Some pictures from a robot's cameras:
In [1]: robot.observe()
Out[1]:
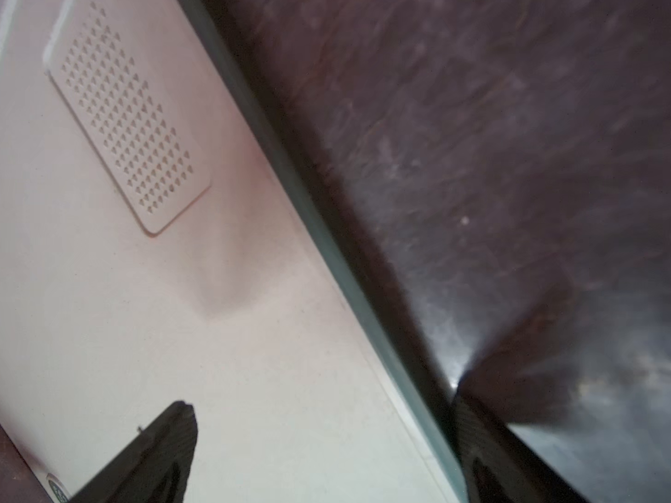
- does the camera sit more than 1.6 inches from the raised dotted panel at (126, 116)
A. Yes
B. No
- A.
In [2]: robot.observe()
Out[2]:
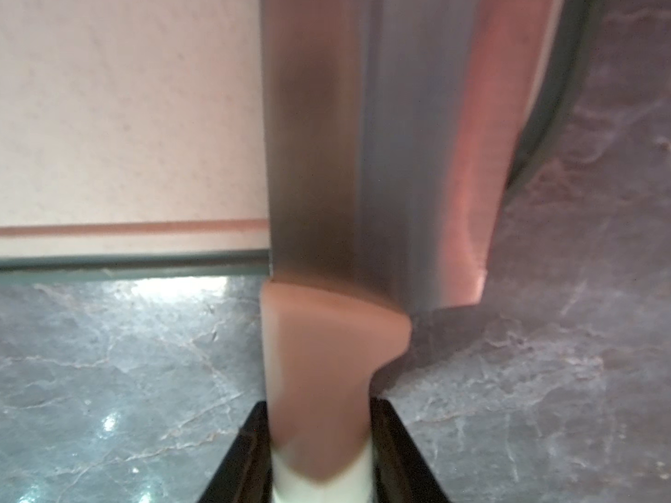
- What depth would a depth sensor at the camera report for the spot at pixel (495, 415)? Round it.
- 4 inches
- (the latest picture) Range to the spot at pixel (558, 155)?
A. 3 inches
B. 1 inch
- A.
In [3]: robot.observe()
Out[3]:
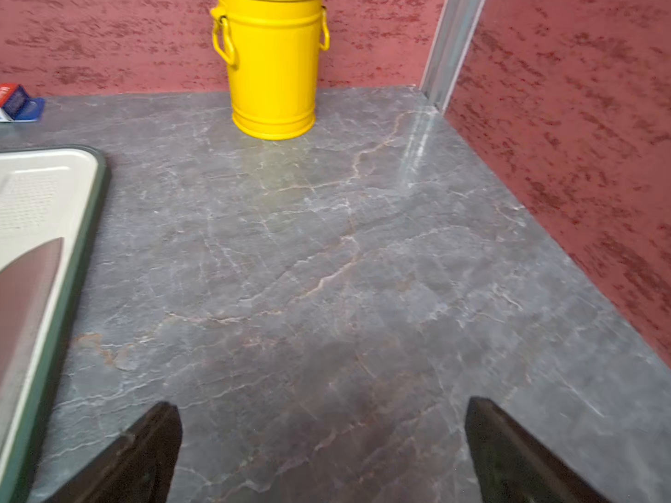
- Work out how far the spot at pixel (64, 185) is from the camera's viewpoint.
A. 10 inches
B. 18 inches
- A.
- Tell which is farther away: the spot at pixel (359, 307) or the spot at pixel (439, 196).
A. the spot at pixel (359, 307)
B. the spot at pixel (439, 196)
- B.
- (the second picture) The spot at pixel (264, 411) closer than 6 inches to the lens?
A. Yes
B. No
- A.
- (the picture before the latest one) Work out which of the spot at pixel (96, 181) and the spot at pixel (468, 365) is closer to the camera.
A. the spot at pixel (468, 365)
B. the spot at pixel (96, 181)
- B.
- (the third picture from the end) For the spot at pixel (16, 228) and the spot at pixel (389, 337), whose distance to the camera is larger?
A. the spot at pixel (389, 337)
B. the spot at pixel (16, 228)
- B.
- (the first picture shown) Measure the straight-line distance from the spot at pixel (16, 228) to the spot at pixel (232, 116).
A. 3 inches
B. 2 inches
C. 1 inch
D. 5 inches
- D.
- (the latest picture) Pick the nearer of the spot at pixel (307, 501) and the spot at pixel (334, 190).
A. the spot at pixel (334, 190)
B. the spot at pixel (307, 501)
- B.
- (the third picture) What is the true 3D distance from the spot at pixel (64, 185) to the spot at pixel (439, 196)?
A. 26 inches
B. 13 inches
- B.
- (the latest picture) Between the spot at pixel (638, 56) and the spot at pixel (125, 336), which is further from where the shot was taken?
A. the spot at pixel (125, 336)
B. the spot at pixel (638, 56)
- B.
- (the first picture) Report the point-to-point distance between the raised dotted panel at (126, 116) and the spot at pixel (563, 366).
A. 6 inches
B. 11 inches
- A.
